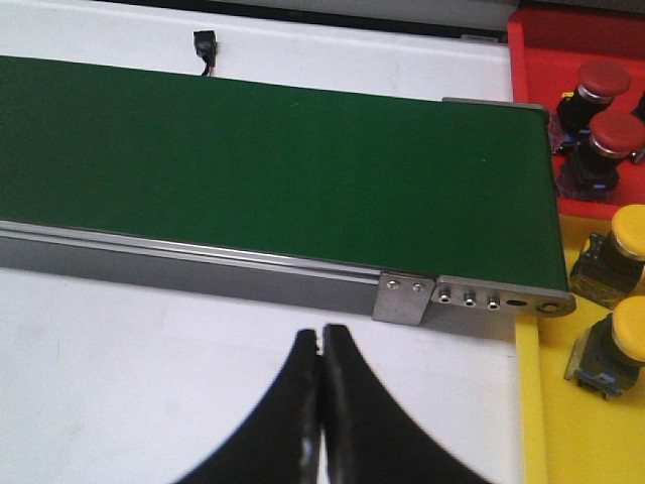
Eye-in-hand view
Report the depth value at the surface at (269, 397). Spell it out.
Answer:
Eight centimetres.
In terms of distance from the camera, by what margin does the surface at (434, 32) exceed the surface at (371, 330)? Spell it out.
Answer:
Eighteen centimetres.
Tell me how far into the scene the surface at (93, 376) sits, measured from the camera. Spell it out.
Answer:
Thirty-three centimetres.
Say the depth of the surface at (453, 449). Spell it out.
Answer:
Thirty-one centimetres.
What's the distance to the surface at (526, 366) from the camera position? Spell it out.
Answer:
Thirty-one centimetres.
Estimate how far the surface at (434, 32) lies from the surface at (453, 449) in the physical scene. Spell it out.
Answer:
Forty-one centimetres.
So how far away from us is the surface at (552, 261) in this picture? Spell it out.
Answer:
Thirty centimetres.
